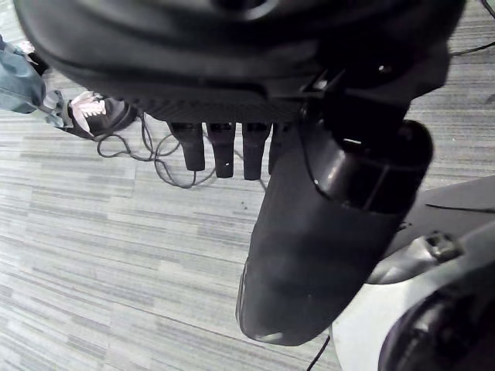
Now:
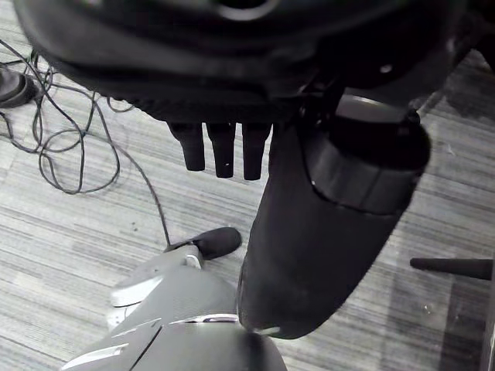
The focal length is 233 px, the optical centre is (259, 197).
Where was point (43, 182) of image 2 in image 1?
[162, 183]
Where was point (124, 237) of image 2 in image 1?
[238, 217]
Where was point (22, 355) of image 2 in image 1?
[178, 330]
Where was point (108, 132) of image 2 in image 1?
hidden
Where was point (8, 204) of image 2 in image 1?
[141, 207]
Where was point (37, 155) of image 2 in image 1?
[152, 162]
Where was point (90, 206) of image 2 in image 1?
[203, 195]
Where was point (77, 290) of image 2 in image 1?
[210, 268]
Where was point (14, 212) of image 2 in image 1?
[147, 213]
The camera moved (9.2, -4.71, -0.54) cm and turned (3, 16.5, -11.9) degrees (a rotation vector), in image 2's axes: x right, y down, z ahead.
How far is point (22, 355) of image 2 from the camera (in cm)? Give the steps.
Match in image 1: (178, 330)
Lens distortion: too large to triangulate
Depth by eye ≈ 54.6 cm
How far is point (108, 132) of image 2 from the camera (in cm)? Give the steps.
Match in image 1: hidden, so can't triangulate
Depth by eye ≈ 61.7 cm
